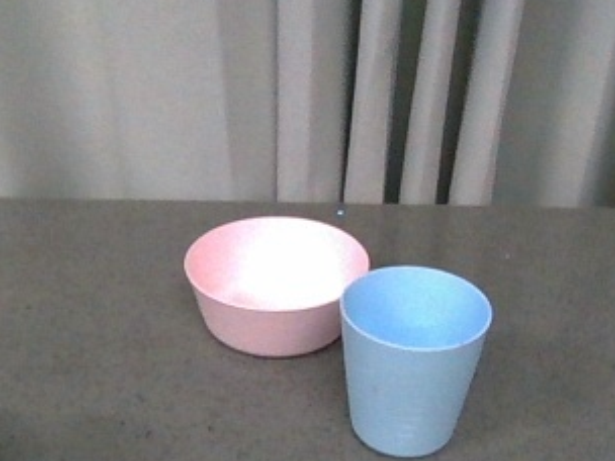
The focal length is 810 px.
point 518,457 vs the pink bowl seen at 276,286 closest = point 518,457
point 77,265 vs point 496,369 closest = point 496,369
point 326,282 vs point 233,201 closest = point 326,282
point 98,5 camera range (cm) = 63.2
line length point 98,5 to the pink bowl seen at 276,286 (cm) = 26.2
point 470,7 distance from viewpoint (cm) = 63.7
